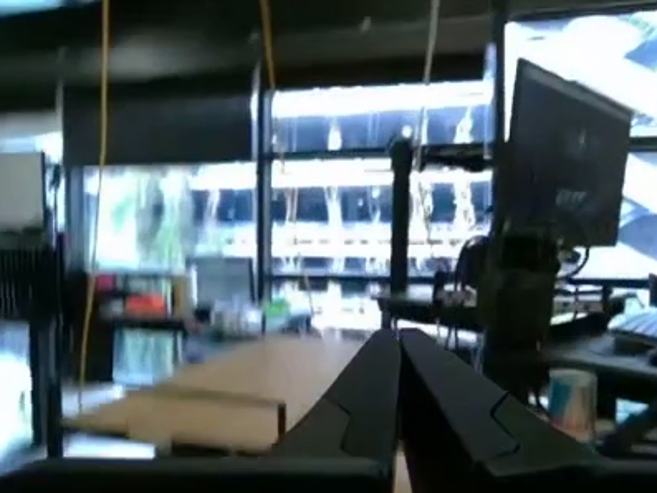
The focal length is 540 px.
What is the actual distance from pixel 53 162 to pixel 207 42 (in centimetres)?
122.0

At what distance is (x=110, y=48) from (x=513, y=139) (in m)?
3.299

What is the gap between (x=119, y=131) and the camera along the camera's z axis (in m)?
3.610

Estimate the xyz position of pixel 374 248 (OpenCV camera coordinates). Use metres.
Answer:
(0.289, 0.017, 3.313)

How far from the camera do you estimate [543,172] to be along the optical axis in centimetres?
112.2

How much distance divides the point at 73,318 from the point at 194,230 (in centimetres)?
123.7

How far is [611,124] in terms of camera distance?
130.3cm

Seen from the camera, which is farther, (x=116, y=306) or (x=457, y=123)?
(x=457, y=123)

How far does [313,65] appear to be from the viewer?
3.293 meters

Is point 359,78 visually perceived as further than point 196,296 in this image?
Yes

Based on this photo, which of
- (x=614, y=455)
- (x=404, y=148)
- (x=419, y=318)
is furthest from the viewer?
(x=404, y=148)

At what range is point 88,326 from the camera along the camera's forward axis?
7.925 ft

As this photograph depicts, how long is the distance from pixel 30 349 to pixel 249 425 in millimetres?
2730

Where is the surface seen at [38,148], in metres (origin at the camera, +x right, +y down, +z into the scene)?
(-1.980, -0.673, 3.715)

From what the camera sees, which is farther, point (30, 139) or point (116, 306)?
point (30, 139)

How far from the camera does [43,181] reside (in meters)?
3.269

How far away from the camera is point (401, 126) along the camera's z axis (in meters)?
3.228

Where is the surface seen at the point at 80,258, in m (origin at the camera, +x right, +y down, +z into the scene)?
(-1.098, 0.056, 2.395)

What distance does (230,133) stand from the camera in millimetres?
3446

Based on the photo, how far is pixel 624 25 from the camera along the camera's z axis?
2983mm

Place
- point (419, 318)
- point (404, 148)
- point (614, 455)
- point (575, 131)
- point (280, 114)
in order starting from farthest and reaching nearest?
point (280, 114) > point (404, 148) > point (419, 318) > point (575, 131) > point (614, 455)

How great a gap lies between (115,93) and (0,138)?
922 mm

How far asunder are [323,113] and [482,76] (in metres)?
0.964
